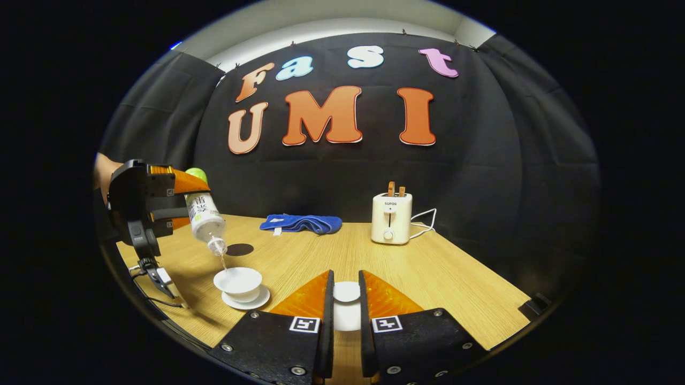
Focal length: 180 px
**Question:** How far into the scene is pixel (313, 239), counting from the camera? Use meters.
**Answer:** 0.580

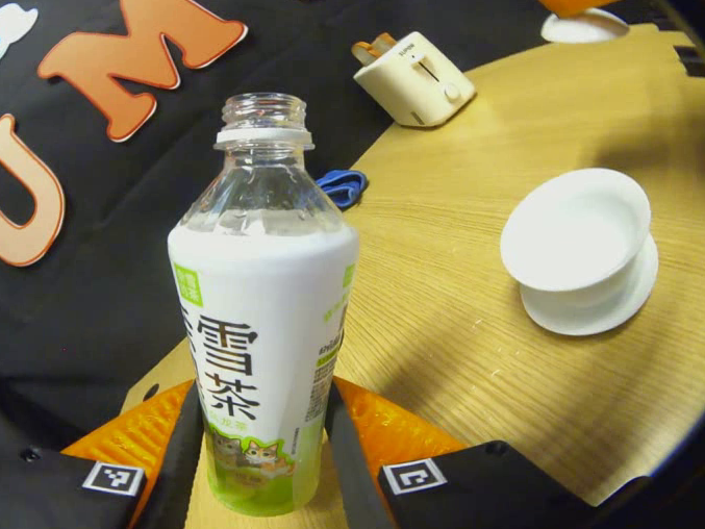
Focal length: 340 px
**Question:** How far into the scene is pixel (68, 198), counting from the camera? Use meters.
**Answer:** 0.437

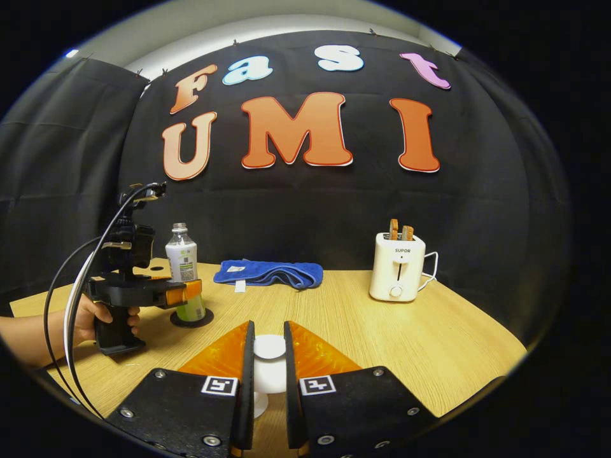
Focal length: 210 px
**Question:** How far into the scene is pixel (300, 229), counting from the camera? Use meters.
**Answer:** 0.668

